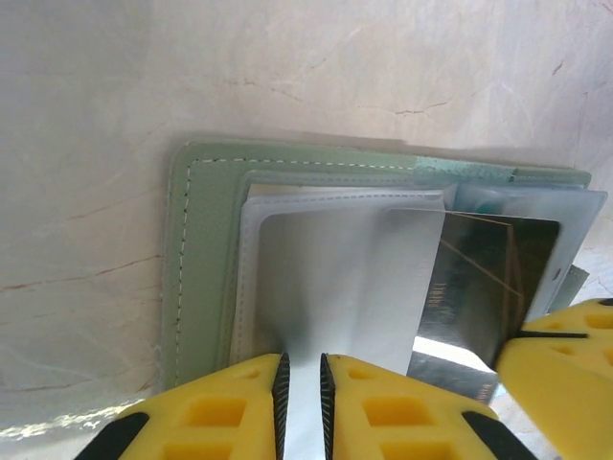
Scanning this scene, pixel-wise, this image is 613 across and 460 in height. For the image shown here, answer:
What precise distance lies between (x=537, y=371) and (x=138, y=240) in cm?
11.1

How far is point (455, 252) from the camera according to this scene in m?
0.105

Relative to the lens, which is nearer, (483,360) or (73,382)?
(73,382)

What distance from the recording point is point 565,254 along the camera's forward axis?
4.99 inches

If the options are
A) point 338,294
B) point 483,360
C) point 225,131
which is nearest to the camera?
point 225,131

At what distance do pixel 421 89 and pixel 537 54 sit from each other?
1.75 inches

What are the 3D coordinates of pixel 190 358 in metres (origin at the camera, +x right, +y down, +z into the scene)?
(-0.025, 0.029, 0.084)

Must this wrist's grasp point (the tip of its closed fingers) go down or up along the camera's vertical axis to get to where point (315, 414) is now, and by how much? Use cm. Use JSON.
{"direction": "down", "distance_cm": 1.9}

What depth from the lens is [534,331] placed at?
0.374 feet

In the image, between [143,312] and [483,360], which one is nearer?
[143,312]

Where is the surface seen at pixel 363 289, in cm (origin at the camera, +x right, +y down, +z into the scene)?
(1.7, 1.5, 10.0)

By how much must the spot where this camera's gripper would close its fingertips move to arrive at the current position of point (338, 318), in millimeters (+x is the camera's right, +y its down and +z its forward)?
(9, -12, 6)

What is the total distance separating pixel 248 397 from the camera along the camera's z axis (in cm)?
6.8

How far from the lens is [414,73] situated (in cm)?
8.6

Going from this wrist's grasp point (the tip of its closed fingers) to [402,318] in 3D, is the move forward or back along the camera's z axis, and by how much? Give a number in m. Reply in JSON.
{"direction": "forward", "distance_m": 0.019}

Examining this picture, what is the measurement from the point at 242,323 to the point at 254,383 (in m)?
0.015

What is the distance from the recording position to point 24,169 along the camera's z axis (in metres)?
0.056

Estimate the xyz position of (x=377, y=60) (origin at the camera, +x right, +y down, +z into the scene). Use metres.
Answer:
(0.016, -0.036, 0.079)

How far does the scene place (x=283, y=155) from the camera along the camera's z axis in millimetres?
77

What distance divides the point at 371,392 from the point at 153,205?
53mm

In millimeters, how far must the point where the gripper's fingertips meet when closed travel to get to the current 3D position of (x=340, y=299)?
20

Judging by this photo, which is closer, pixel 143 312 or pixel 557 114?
pixel 143 312

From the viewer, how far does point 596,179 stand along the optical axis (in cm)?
15.8

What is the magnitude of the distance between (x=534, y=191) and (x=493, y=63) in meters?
0.040

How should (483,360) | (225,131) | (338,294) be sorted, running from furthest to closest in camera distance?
1. (483,360)
2. (338,294)
3. (225,131)

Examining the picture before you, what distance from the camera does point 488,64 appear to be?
9.7 cm

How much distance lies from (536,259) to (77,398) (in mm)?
114
